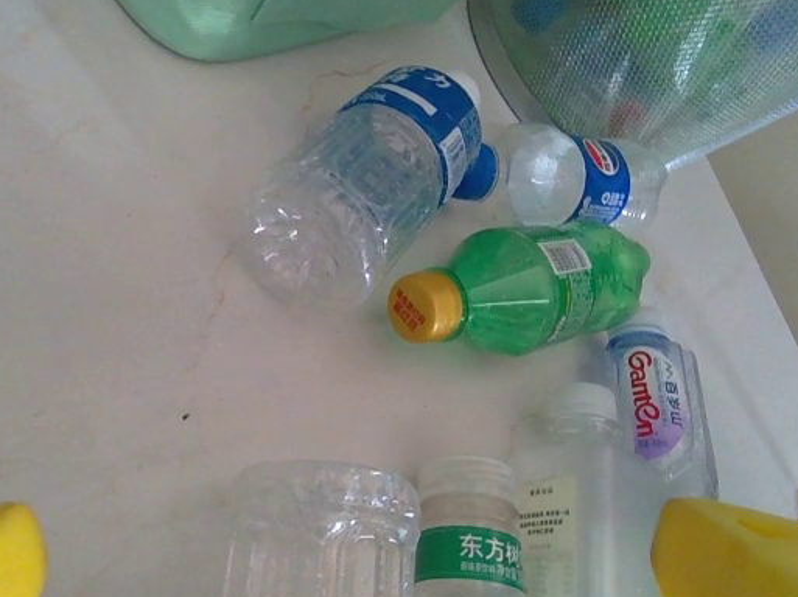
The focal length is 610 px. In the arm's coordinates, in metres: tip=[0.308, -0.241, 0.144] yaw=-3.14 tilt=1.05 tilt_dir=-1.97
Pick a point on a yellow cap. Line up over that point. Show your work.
Yellow cap: pixel (423, 299)
Where the gripper would land: (117, 577)
Gap right in the picture ≈ 0.094 m
Gap up in the picture ≈ 0.104 m
Picture right, in the arm's axes = (cos(yaw), sin(yaw)) = (cos(-3.14), sin(-3.14)) = (-1.000, -0.002)
Picture up, in the arm's axes = (-sin(yaw), cos(yaw)) = (0.002, -1.000)
Move = gap right · picture right + gap up · picture up = 0.094 · (-1.000, -0.002) + 0.104 · (0.002, -1.000) = (-0.094, -0.104) m
Target = tip + move = (0.308, -0.241) + (-0.094, -0.104) = (0.214, -0.345) m
Distance to move = √((-0.094)² + (-0.104)²) = 0.140 m
Already lined up (within 0.02 m)? 0.140 ≥ 0.02, so no
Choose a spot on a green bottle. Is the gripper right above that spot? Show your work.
Green bottle: pixel (520, 289)
Where the gripper would land: (117, 577)
Gap right in the picture ≈ 0.137 m
Gap up in the picture ≈ 0.115 m
Picture right, in the arm's axes = (cos(yaw), sin(yaw)) = (cos(-3.14), sin(-3.14)) = (-1.000, -0.002)
Picture up, in the arm's axes = (-sin(yaw), cos(yaw)) = (0.002, -1.000)
Move = gap right · picture right + gap up · picture up = 0.137 · (-1.000, -0.002) + 0.115 · (0.002, -1.000) = (-0.137, -0.115) m
Target = tip + move = (0.308, -0.241) + (-0.137, -0.115) = (0.171, -0.356) m
Distance to move = √((-0.137)² + (-0.115)²) = 0.179 m
Lined up (within 0.02 m)? 0.179 ≥ 0.02, so no
